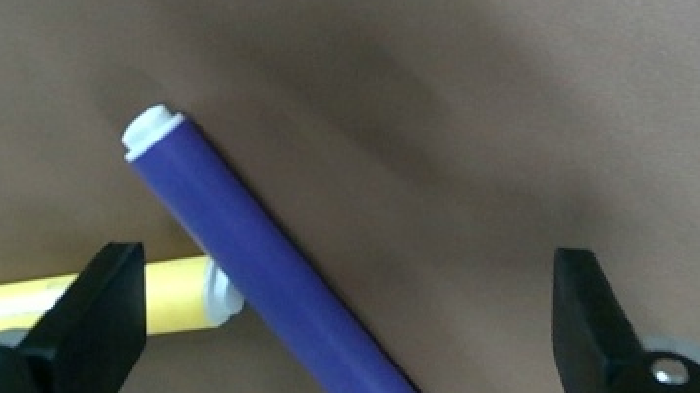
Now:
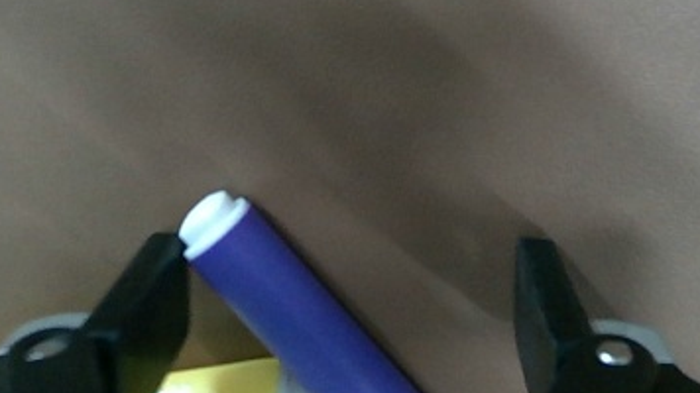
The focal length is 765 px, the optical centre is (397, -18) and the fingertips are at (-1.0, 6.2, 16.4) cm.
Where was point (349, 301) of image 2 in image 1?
[275, 211]
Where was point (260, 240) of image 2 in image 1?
[194, 148]
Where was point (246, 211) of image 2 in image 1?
[182, 122]
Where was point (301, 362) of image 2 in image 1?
[230, 261]
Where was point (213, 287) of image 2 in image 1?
[151, 190]
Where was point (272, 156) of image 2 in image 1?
[214, 81]
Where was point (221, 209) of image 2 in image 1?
[159, 119]
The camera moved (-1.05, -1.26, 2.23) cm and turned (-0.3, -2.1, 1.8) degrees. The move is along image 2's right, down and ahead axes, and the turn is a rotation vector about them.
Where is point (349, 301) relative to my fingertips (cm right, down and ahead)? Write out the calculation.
Same point in image 1: (275, 211)
Lens distortion: small
With the camera's turn undone = (275, 211) rotated by (0.3, 2.1, -1.8) degrees = (311, 209)
Shift in y = 209 − 301 = -92 px
Pixels from centre = 209 − (-18) = 227 px
Depth = (focal length × move down − pixels from centre × move ahead) / shift = (765 × (-1.26) − 227 × 2.23) / (-92) = (-963.9 − 506.21) / (-92) = -1470.11 / (-92) = 16.0 cm
Right of the camera = (x − centre x) × depth / focal length = (349 − 397) × 16.0 / 765 = -1.0 cm
Down from the camera = (y − centre y) × depth / focal length = (301 − (-18)) × 16.0 / 765 = 6.7 cm
From the fingertips = (right, down, depth) − fingertips = (-1.0, 6.7, 16.0) − (-1.0, 6.2, 16.4) = (0.0, 0.5, -0.4) cm
Between the fingers? yes
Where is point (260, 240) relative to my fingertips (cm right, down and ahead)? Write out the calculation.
Same point in image 1: (194, 148)
Lens distortion: small
With the camera's turn undone = (194, 148) rotated by (0.3, 2.1, -1.8) degrees = (229, 148)
Shift in y = 148 − 240 = -92 px
Pixels from centre = 148 − (-18) = 166 px
Depth = (focal length × move down − pixels from centre × move ahead) / shift = (765 × (-1.26) − 166 × 2.23) / (-92) = (-963.9 − 370.18) / (-92) = -1334.08 / (-92) = 14.5 cm
Right of the camera = (x − centre x) × depth / focal length = (260 − 397) × 14.5 / 765 = -2.6 cm
Down from the camera = (y − centre y) × depth / focal length = (240 − (-18)) × 14.5 / 765 = 4.9 cm
From the fingertips = (right, down, depth) − fingertips = (-2.6, 4.9, 14.5) − (-1.0, 6.2, 16.4) = (-1.6, -1.3, -1.9) cm
Between the fingers? maybe
